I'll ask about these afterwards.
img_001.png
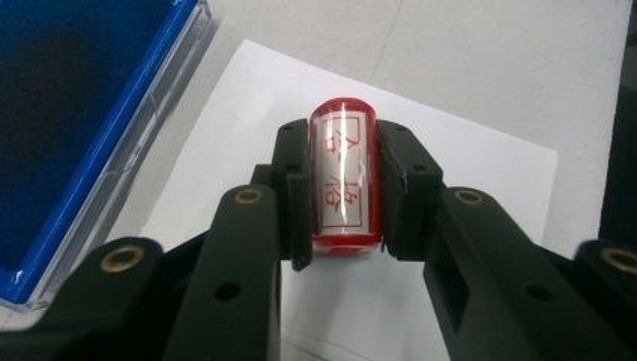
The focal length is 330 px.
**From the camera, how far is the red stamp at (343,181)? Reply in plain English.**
The depth is 0.101 metres.

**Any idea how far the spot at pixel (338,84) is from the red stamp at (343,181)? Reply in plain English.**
Roughly 0.062 metres in a straight line.

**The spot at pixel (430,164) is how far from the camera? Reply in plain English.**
Estimated at 0.086 metres.

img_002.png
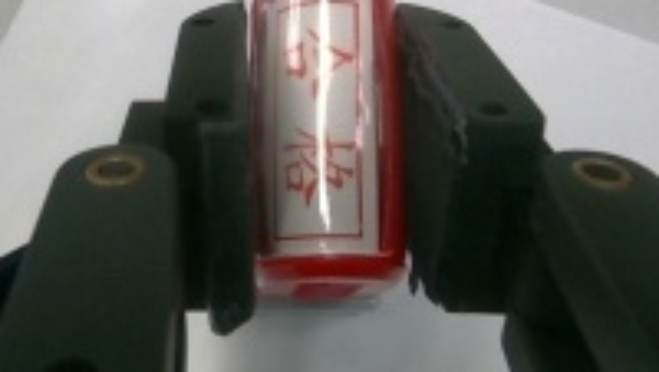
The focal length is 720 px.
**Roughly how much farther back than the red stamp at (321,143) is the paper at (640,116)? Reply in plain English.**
Close to 0.048 metres.

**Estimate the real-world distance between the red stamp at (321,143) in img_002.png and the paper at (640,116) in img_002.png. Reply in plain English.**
Approximately 0.080 metres.

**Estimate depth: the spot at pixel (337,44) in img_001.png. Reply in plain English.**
Estimated at 0.152 metres.

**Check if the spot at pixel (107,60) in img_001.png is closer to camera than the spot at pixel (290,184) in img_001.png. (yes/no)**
no

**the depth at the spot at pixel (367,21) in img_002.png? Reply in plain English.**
Its depth is about 0.107 metres.

